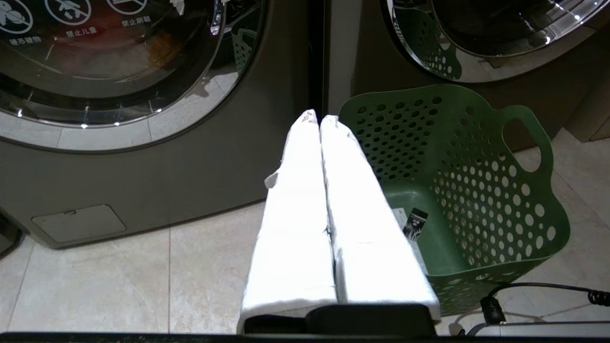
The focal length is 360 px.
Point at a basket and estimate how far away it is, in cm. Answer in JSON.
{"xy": [482, 185], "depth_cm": 68.5}
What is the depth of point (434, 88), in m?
0.700
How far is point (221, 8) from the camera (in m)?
0.530
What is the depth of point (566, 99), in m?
0.835
